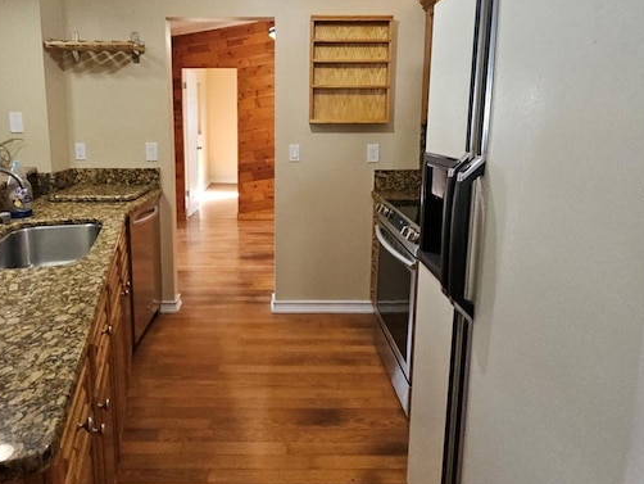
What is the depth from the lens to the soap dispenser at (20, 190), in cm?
209.2
